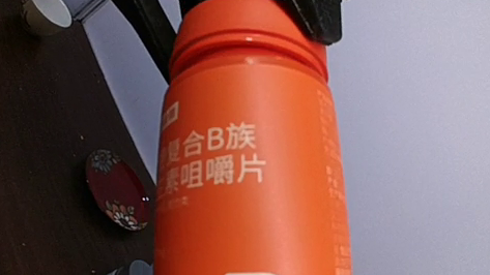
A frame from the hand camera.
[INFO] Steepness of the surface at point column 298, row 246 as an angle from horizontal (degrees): 49 degrees
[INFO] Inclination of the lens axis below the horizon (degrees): 11 degrees
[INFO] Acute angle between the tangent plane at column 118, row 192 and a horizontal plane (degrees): 2 degrees
